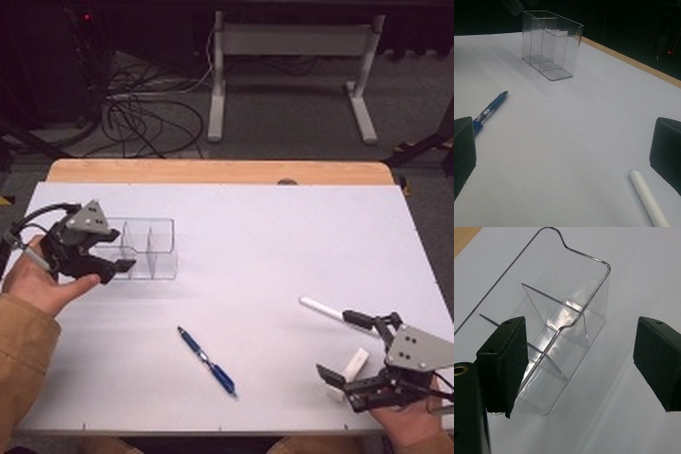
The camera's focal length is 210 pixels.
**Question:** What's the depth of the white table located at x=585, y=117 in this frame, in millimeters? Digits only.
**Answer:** 316

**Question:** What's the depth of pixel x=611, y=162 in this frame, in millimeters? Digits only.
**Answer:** 252

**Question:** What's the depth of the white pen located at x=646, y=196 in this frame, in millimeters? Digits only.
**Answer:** 210

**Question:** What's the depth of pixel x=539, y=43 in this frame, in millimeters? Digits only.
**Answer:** 385

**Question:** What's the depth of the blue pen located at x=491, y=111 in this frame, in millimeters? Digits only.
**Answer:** 276

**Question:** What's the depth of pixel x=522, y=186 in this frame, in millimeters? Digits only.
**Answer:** 200

